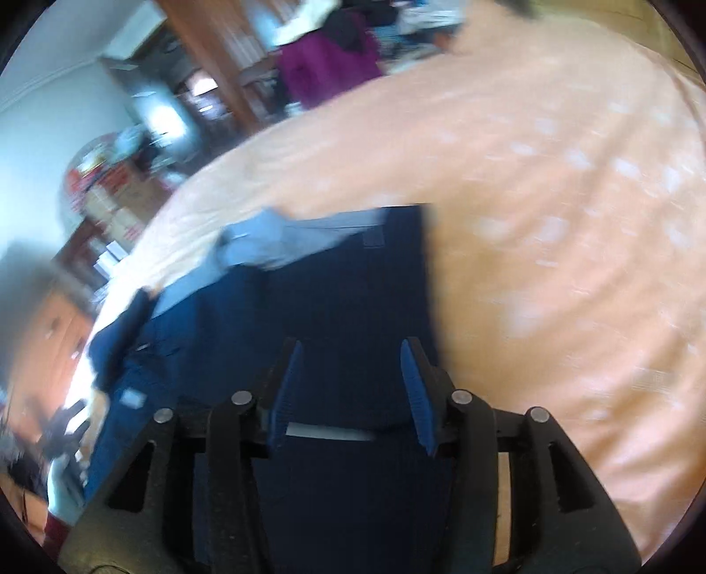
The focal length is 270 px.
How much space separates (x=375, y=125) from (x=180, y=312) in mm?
554

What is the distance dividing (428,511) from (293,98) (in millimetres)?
1693

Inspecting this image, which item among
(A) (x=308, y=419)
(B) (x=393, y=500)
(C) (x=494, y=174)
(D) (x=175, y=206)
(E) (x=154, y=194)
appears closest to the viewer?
(B) (x=393, y=500)

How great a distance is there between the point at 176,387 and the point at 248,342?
0.137m

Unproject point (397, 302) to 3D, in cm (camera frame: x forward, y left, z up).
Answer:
(23.0, -4.0, -1.4)

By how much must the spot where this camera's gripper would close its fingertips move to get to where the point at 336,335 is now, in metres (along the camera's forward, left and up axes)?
(0.103, 0.013, -0.006)

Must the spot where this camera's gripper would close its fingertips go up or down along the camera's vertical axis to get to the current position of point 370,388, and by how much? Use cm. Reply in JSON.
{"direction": "down", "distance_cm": 3.9}

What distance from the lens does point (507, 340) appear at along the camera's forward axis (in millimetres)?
174

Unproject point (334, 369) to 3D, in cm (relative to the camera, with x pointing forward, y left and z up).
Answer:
(21.3, 1.3, -6.7)

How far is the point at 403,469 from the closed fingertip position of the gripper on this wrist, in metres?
0.091

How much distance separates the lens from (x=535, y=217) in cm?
21.9

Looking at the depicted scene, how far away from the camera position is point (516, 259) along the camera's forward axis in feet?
0.680

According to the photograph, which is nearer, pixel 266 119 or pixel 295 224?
pixel 295 224

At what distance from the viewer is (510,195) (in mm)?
252

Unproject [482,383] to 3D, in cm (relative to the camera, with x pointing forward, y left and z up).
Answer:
(16.6, -9.2, -6.8)

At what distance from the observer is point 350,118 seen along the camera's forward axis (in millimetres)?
672

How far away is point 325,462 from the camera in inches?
6.62

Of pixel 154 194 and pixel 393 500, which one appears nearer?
pixel 393 500

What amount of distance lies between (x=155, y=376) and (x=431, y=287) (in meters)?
0.393

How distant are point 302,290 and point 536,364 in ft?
0.748

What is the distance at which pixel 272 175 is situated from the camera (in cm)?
62.3

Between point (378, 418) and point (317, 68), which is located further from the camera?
point (317, 68)

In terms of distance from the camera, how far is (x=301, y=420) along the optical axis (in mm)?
194

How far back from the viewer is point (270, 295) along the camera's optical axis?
30.1cm

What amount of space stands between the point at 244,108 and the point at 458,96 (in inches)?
75.40

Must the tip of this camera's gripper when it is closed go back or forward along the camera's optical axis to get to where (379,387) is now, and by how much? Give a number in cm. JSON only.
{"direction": "forward", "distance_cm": 5.9}

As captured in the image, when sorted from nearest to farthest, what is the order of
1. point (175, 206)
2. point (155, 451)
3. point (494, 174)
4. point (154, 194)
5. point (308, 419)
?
point (155, 451)
point (308, 419)
point (494, 174)
point (175, 206)
point (154, 194)
